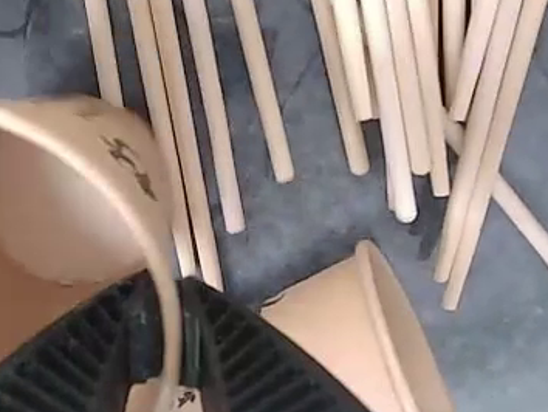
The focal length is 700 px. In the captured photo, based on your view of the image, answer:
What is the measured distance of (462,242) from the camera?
200mm

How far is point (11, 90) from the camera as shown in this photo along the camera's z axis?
0.188 meters

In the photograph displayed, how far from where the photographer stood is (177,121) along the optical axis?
0.595 feet

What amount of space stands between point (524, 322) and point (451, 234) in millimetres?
50

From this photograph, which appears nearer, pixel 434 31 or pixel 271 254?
pixel 434 31

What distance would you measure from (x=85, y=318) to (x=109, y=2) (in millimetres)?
93

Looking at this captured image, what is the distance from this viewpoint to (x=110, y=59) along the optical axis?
176 mm

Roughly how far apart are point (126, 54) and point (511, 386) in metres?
0.162

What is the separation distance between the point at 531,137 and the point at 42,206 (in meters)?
0.137

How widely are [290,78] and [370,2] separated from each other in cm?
3.1

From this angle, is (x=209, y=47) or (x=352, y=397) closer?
(x=352, y=397)

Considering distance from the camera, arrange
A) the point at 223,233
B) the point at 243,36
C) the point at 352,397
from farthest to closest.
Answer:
the point at 223,233
the point at 243,36
the point at 352,397

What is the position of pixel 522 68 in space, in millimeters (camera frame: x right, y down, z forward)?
(62, -34, 180)

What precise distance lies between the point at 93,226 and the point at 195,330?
0.082m

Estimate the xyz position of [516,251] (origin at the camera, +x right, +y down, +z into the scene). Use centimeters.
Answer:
(7.2, 1.4, 21.6)

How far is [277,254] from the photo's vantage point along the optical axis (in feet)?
0.695

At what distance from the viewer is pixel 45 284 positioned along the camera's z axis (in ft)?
0.631

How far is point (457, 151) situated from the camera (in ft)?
0.635

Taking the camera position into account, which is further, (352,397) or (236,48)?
(236,48)

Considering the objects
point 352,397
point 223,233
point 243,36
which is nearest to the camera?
point 352,397

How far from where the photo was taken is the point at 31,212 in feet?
0.614

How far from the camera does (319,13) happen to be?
176 millimetres

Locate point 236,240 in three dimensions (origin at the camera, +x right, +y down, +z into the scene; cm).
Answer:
(-1.1, 1.0, 21.0)
